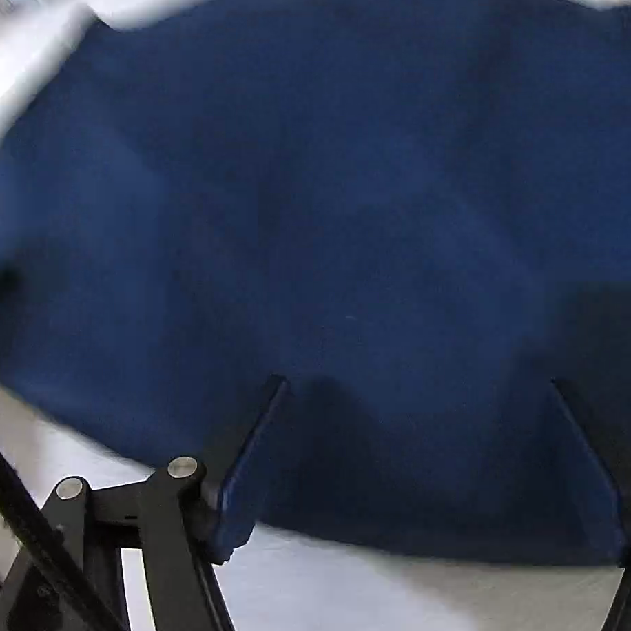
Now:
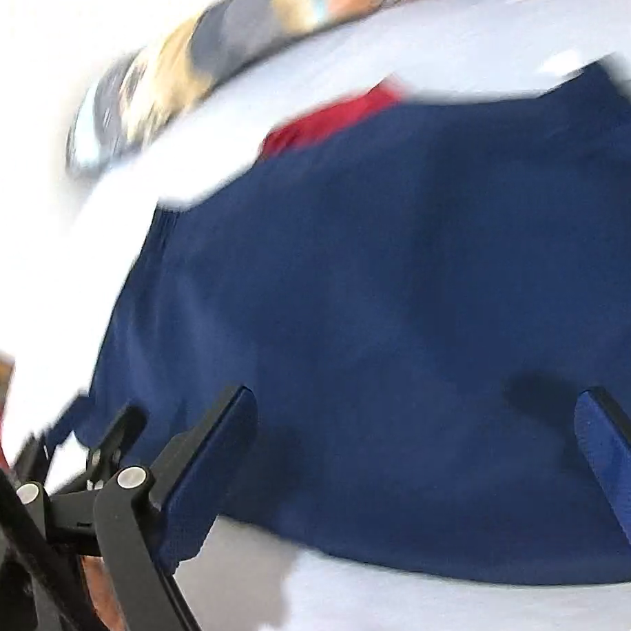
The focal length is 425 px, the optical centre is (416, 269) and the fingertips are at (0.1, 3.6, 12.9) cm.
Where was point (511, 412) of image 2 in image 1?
[567, 322]
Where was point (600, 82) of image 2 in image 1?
out of view
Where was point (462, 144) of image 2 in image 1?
[521, 9]
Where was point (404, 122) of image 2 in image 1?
out of view
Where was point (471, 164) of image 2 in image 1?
[530, 27]
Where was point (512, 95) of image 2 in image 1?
out of view
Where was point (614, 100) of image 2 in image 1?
out of view
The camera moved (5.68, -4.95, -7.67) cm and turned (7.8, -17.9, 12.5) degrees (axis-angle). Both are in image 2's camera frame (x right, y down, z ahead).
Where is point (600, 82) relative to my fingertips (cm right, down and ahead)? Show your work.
Same point in image 1: out of view, so can't triangulate
Depth by eye ~ 25.3 cm
Right of the camera ~ 12.7 cm
Down from the camera ~ -12.9 cm
From the fingertips = (right, down, depth) - fingertips = (12.7, -12.9, 25.3) - (0.1, 3.6, 12.9) = (12.6, -16.5, 12.4) cm
If I closed now, would that point be between the fingertips? no
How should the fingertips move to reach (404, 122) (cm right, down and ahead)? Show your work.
Same point in image 1: out of view, so can't triangulate
Depth by eye ~ 28.4 cm
Right of the camera ~ -0.8 cm
Down from the camera ~ -10.2 cm
From the fingertips = (right, down, depth) - fingertips = (-0.8, -10.2, 28.4) - (0.1, 3.6, 12.9) = (-0.9, -13.8, 15.5) cm
If I closed now, would that point be between the fingertips? no
